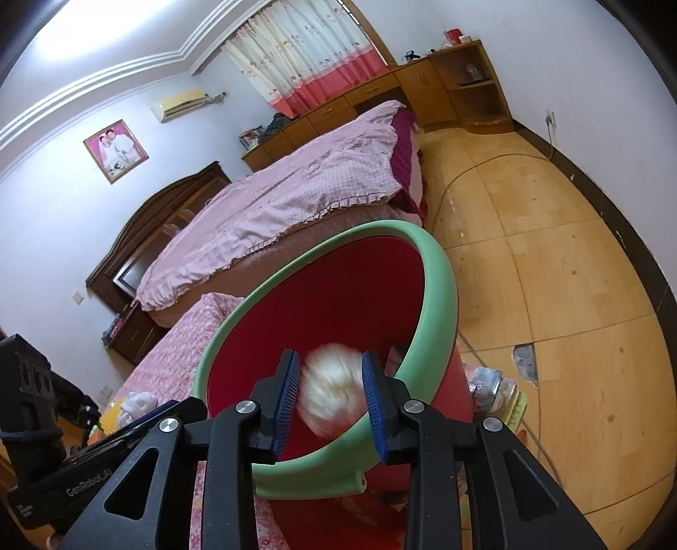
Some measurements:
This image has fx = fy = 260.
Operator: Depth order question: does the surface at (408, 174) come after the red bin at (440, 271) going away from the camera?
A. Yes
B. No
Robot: A
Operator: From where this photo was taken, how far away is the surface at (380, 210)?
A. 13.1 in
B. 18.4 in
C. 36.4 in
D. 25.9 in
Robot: D
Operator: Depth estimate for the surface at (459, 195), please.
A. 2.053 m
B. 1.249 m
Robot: B
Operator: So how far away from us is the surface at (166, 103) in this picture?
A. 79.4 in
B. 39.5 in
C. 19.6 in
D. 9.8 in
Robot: A
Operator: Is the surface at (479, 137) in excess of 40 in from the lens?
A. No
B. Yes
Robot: B
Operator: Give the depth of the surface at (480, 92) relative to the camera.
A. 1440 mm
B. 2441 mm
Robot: A
